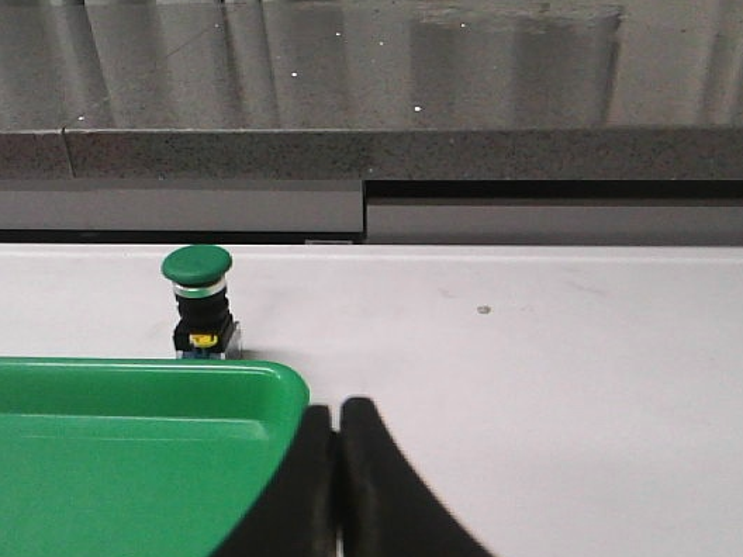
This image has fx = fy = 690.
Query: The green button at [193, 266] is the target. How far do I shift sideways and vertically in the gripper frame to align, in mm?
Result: Shift 80 mm left and 62 mm down.
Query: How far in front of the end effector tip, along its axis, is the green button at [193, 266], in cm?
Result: Around 25.3 cm to go.
